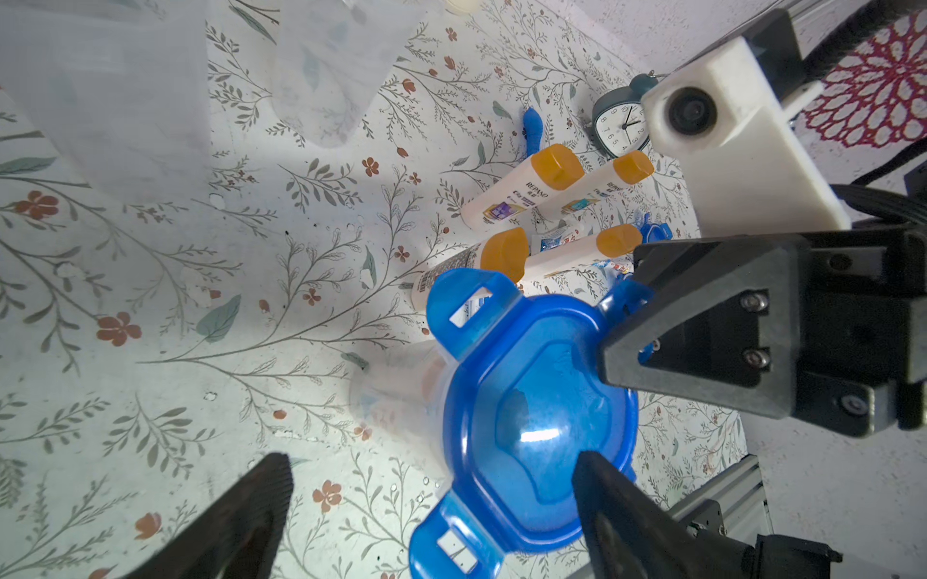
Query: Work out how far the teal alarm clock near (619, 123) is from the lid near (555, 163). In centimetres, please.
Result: 31.1 centimetres
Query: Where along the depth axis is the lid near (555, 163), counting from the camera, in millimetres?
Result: 251 millimetres
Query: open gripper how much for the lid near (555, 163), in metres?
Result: 0.032 metres
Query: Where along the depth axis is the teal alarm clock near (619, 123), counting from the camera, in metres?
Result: 0.472 metres
